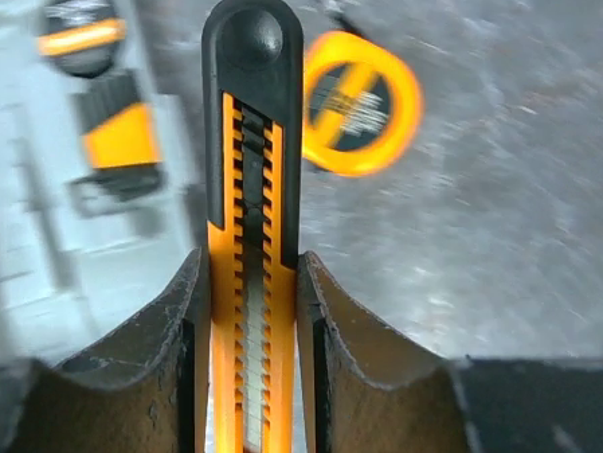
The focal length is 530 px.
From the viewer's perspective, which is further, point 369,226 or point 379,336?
point 369,226

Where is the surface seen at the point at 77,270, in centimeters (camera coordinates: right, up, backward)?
(-11.4, -2.3, -26.0)

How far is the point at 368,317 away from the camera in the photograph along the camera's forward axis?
0.10 metres

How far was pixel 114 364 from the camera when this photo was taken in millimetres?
74

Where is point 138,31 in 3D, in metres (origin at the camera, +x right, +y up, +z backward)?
(-0.078, 0.093, -0.243)

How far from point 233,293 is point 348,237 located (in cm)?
12.5

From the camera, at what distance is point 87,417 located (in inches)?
1.75

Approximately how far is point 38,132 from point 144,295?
0.318ft

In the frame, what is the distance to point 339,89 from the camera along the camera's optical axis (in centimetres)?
23.4

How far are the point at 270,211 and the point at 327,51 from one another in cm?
12.6

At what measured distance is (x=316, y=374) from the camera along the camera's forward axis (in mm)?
93

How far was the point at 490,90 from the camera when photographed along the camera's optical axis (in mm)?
248

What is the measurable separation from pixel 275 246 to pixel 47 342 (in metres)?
0.18

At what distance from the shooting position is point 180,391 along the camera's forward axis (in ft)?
0.25

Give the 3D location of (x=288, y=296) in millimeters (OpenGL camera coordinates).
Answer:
(-4, -19, -143)

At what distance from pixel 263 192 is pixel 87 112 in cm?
15.3

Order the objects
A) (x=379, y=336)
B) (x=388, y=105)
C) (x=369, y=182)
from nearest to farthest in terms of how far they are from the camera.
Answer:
1. (x=379, y=336)
2. (x=388, y=105)
3. (x=369, y=182)

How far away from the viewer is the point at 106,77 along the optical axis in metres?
0.25

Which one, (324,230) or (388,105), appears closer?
(388,105)

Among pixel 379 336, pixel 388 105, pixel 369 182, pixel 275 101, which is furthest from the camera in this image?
pixel 369 182

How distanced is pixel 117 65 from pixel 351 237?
0.14 metres

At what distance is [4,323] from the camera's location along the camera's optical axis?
0.855 ft
